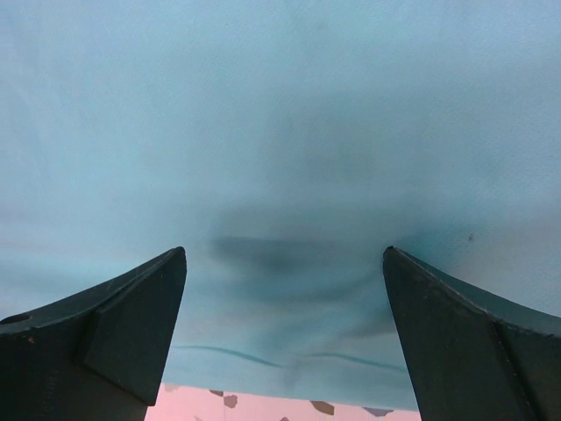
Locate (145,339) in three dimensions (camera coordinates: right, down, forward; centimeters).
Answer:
(-4.4, 3.8, 10.6)

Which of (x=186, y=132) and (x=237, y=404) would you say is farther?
(x=237, y=404)

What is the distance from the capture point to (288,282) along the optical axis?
0.541 ft

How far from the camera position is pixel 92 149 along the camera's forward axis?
0.171 metres

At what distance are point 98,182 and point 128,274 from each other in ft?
0.290

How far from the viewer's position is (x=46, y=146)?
0.583 feet

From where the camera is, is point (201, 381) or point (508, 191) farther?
point (201, 381)

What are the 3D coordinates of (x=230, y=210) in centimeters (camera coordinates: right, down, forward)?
(-2.7, -0.2, 16.2)

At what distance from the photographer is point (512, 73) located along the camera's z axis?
120 millimetres

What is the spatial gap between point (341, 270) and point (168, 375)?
125 millimetres

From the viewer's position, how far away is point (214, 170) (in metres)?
0.158

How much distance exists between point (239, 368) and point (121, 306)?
0.373 ft

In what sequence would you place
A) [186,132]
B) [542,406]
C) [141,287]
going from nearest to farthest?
[542,406] → [141,287] → [186,132]

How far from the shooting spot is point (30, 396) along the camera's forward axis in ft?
0.205

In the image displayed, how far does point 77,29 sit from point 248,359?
7.10 inches

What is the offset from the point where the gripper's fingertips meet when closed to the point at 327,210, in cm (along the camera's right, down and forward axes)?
(1.9, -2.0, 0.1)

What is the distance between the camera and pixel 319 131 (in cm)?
14.2

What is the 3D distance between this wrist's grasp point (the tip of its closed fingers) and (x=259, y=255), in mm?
19

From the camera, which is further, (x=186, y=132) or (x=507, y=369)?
(x=186, y=132)

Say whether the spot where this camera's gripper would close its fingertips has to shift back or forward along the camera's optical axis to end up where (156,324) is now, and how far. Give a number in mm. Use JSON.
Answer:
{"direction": "back", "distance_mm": 33}

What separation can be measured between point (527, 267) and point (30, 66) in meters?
0.243

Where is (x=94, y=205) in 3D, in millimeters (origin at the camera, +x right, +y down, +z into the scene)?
(-102, -5, 181)

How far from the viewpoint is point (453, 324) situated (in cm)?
8.8

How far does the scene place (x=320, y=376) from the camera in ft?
0.576

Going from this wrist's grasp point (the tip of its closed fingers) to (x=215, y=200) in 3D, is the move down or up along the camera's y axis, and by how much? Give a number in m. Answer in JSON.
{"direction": "up", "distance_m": 0.025}

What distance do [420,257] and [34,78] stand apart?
0.202 meters

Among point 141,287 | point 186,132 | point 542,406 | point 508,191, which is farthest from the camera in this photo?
point 186,132
